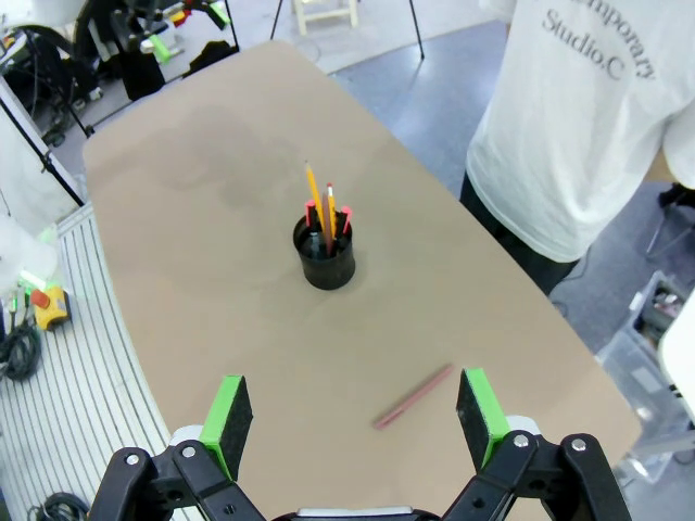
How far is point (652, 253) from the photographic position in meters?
1.591

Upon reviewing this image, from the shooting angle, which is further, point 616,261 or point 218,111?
point 616,261

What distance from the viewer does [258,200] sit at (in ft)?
2.260

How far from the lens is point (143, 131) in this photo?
0.805 meters

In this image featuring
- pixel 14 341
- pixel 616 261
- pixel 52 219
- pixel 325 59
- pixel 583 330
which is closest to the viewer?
pixel 14 341

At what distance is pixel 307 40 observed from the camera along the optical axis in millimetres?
2447

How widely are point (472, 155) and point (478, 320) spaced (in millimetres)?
378

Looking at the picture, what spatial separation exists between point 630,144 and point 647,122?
5.7cm

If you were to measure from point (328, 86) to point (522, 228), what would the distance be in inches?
20.47

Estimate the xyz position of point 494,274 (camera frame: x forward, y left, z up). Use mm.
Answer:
(596, -232, -5)

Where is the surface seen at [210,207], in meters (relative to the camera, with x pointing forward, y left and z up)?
(0.690, 0.253, 0.116)

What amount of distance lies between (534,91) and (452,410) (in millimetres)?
499

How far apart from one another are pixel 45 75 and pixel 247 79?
103.41 inches

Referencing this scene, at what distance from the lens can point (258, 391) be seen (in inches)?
21.28

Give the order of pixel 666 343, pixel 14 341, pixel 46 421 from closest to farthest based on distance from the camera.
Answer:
1. pixel 666 343
2. pixel 46 421
3. pixel 14 341

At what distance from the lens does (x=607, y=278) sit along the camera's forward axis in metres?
1.556

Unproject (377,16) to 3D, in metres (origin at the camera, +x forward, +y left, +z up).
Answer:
(2.561, -0.223, 1.928)

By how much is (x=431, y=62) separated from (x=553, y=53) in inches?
83.51

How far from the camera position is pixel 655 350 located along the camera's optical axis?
4.041 ft

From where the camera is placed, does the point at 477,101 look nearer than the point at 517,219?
No

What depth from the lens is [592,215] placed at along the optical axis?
599 mm

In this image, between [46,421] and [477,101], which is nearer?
[46,421]

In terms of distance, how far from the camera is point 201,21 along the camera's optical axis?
2708 millimetres
